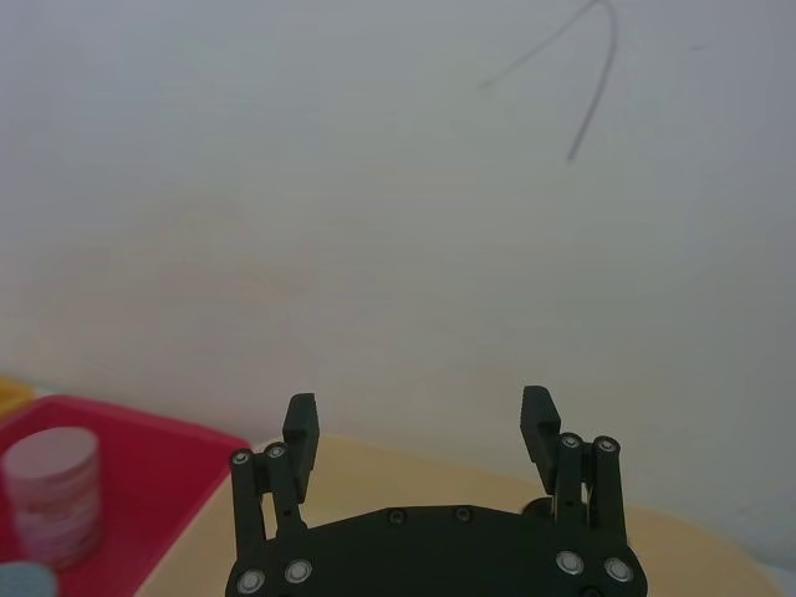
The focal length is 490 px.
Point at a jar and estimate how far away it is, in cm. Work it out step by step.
Location: (50, 513)
Edges: (49, 429), (59, 569)
Apparent size = √((59 − 49)² + (569 − 429)²) = 140 px
Actual size ≈ 9.1 cm
Depth = focal length × actual size / apparent size = 490 × 9.1 / 140 = 31.9 cm
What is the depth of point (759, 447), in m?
0.396
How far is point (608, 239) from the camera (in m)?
0.366
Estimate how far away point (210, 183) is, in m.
0.408
